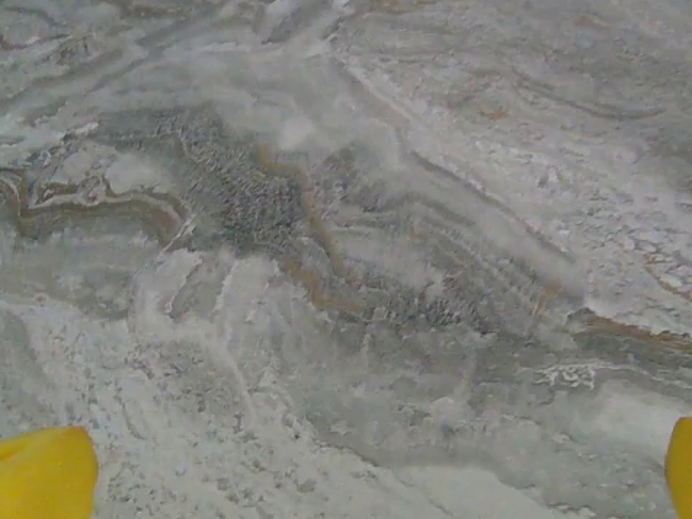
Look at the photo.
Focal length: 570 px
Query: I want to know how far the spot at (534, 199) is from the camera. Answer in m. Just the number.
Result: 0.166
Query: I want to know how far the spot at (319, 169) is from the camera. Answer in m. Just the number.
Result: 0.180
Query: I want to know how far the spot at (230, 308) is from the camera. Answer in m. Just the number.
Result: 0.156
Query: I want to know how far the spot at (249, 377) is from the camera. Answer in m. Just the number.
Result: 0.145
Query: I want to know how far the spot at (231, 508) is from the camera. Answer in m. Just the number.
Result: 0.129
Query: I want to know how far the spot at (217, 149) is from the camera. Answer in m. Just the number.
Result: 0.188
